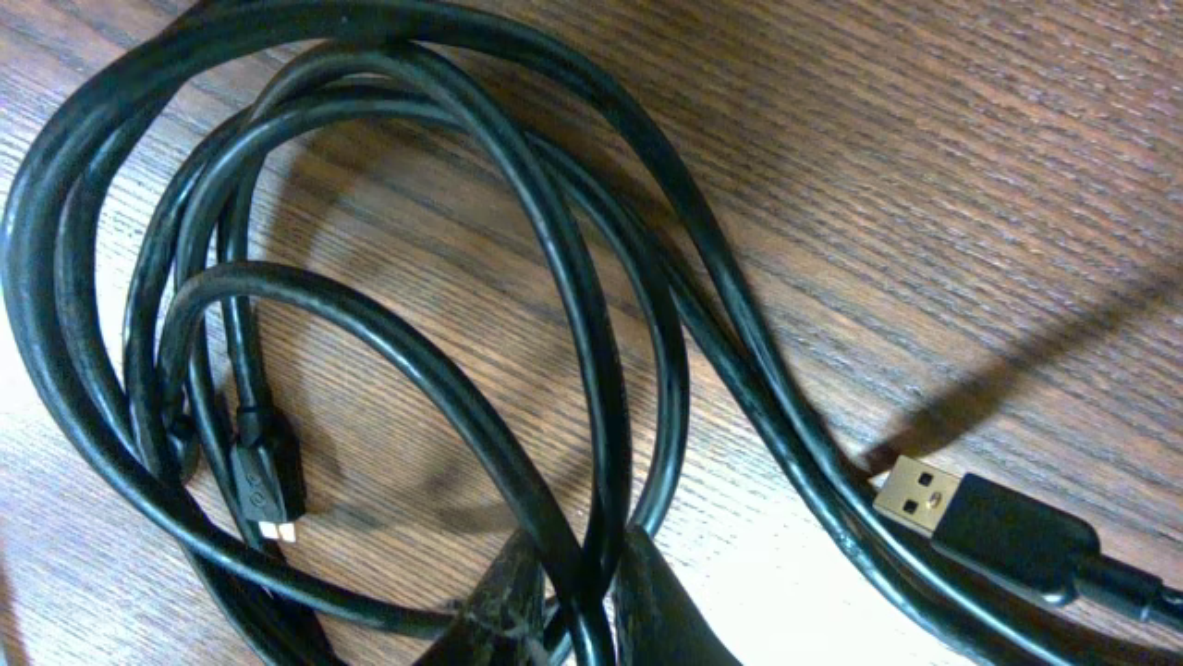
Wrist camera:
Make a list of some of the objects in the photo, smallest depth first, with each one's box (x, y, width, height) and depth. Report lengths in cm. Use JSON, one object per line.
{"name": "black USB cable", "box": [874, 457, 309, 174], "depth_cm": 9.5}
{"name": "black USB cable", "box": [2, 0, 1175, 664], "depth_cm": 13.3}

